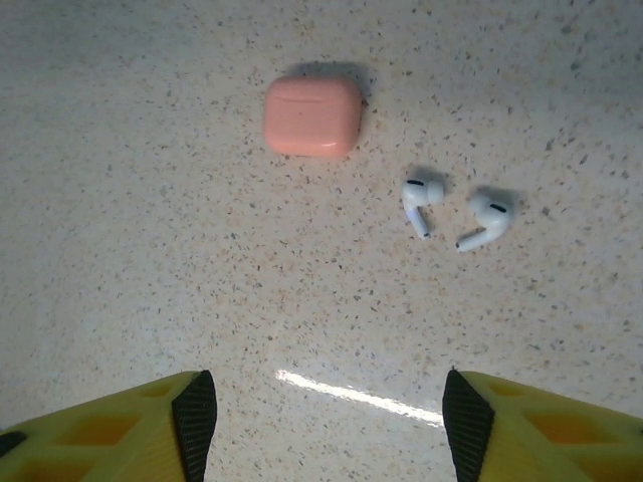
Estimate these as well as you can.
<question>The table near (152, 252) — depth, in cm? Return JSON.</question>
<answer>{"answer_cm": 30.9}</answer>
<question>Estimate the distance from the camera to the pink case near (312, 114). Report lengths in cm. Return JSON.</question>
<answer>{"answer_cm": 21.6}</answer>
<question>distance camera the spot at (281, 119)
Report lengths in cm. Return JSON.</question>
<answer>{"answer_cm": 22.6}</answer>
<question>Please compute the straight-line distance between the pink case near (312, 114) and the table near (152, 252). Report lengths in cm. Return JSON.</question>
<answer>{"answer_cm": 17.6}</answer>
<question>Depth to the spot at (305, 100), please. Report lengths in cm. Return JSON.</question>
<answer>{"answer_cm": 21.7}</answer>
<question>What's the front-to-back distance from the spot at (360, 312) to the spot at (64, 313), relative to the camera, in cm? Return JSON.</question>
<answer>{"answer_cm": 12.7}</answer>
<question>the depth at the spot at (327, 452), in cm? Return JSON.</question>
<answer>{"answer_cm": 25.5}</answer>
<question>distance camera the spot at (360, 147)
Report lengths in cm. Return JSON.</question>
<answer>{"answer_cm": 22.8}</answer>
